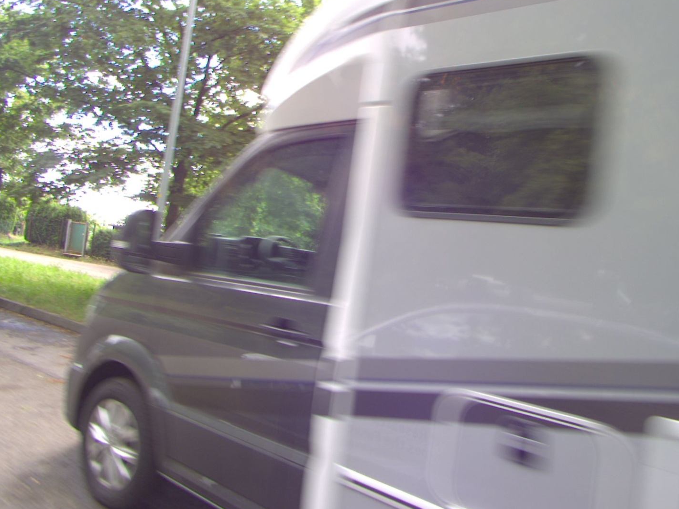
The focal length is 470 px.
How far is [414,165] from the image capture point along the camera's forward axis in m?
1.84

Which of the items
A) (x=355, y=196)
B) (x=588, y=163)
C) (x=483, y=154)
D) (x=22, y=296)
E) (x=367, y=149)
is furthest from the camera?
(x=22, y=296)

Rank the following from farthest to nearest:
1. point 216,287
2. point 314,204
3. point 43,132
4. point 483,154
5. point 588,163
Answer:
point 43,132, point 216,287, point 314,204, point 483,154, point 588,163

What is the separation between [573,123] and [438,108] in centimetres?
50

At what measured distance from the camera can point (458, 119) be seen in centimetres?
175

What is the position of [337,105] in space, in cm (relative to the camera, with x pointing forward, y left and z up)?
(214, 0, 64)

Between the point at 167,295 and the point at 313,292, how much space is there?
0.96m

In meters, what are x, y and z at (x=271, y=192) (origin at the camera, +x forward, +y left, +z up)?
(2.37, 0.33, 0.29)

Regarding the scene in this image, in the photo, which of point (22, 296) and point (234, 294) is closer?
point (234, 294)

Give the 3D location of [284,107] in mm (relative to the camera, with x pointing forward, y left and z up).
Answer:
(2334, 259, 681)

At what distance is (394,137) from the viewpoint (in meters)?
1.74

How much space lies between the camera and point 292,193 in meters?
2.27

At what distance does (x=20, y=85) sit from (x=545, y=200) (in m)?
12.0

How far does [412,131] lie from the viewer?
1.81 metres

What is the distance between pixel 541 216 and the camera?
4.42 feet

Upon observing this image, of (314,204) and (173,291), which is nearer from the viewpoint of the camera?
(314,204)

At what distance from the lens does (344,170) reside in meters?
2.10

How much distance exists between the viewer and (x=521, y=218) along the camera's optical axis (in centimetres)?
166

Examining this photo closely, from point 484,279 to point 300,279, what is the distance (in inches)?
39.4

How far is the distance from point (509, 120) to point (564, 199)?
41cm

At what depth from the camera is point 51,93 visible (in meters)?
9.45

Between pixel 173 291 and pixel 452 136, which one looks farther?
pixel 173 291

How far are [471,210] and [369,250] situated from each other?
42 cm
